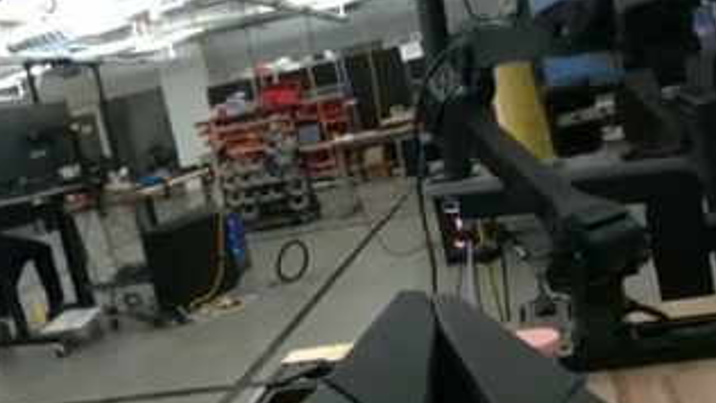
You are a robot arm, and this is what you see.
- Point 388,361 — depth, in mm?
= 80
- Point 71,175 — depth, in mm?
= 3575
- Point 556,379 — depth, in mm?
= 75
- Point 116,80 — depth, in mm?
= 4839
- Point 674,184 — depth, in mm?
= 945
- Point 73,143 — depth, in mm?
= 3602
